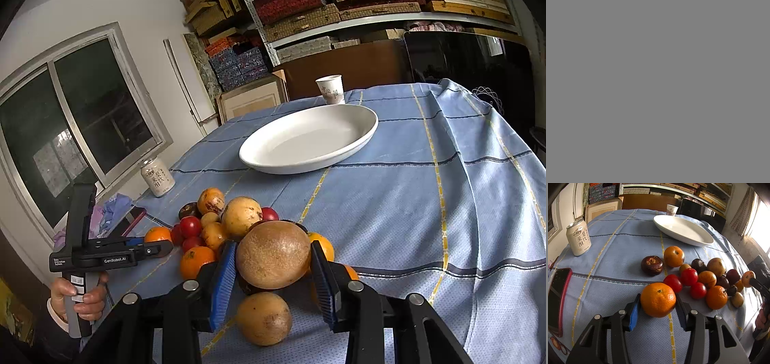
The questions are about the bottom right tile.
**Question:** I need to know which of pixel x=601, y=243 and the orange near x=658, y=300 is farther from the camera.
[a] pixel x=601, y=243
[b] the orange near x=658, y=300
**Answer:** [a]

**Question:** From where this photo was taken, how far away is pixel x=644, y=338?
[a] 8.9 centimeters
[b] 18.7 centimeters
**Answer:** [a]

**Question:** Now determine: pixel x=655, y=229 or pixel x=675, y=205, which is farther from the camera?
[a] pixel x=655, y=229
[b] pixel x=675, y=205
**Answer:** [b]

